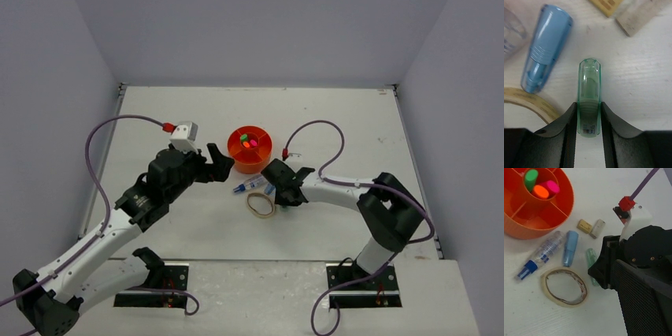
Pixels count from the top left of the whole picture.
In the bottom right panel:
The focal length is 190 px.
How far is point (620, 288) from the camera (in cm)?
13.3
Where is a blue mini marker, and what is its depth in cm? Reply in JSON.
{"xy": [571, 247], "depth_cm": 41.8}
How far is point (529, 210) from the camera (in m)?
0.339
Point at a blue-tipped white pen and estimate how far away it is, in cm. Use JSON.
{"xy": [540, 255], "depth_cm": 37.9}
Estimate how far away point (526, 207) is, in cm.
33.0
